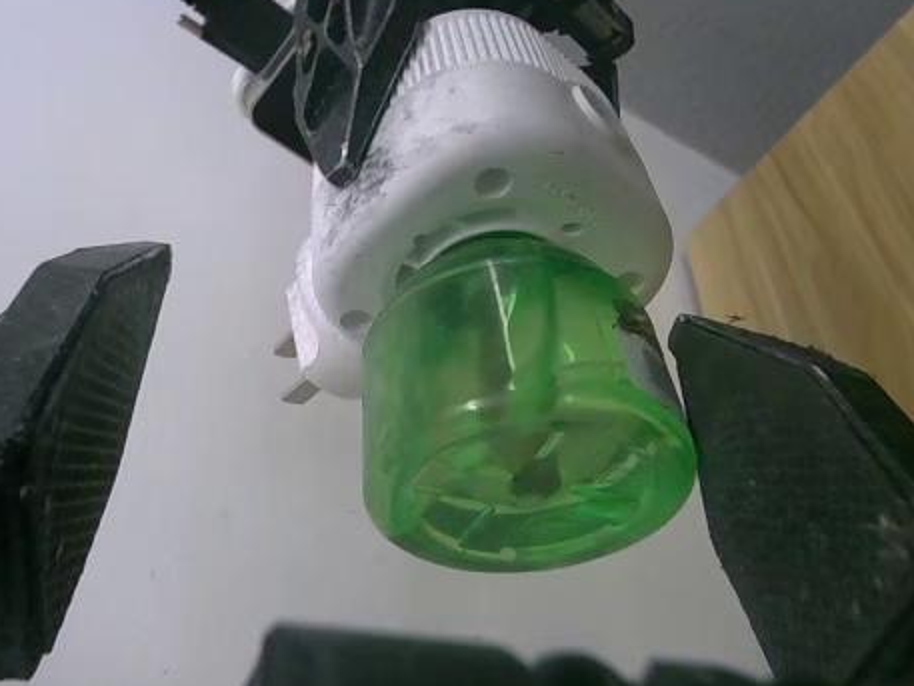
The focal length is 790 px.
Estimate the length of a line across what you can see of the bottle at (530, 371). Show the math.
Real size ~ 4.7 cm
Opposite edges: (530, 235), (530, 571)
Size in the image = 571 - 235 = 336 px
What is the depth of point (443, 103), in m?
0.111
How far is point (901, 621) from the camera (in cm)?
6.3
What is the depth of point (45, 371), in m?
0.066
